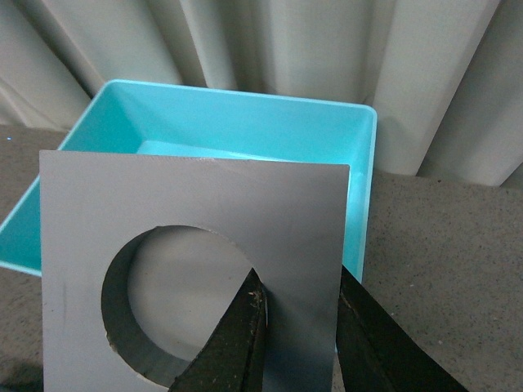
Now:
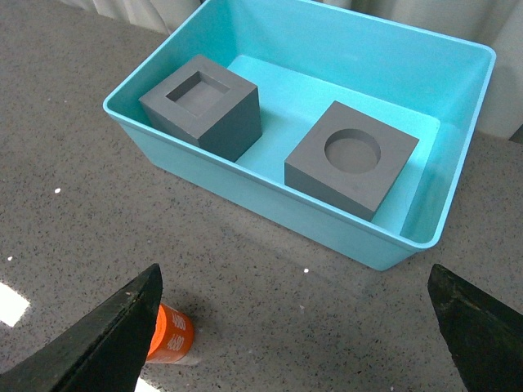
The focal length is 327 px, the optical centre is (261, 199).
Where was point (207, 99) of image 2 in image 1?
hidden
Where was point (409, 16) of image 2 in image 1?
[292, 87]
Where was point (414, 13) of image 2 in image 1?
[295, 84]
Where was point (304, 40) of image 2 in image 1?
[201, 121]
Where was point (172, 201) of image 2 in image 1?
hidden
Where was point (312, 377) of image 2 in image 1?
out of view
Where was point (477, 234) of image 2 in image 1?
[408, 284]
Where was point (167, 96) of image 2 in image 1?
hidden
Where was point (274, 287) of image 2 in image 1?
out of view
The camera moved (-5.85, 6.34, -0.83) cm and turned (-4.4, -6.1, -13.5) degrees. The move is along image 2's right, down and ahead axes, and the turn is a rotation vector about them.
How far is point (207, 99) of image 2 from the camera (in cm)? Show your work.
Match in image 1: hidden, so can't triangulate
Estimated depth ≈ 35.5 cm
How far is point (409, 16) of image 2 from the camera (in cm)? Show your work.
Match in image 1: (292, 87)
Lens distortion: small
Without the rotation = (292, 87) rotated by (4.4, 6.1, 13.5) degrees = (359, 71)
Parallax in y = 71 - 16 = 55 px
Pixels from centre = 71 - 199 = -128 px
Depth = (focal length × move down - pixels from centre × move ahead) / parallax = (327 × 6.34 - (-128) × (-0.83)) / 55 = (2073.18 - 106.24) / 55 = 1966.94 / 55 = 35.8 cm
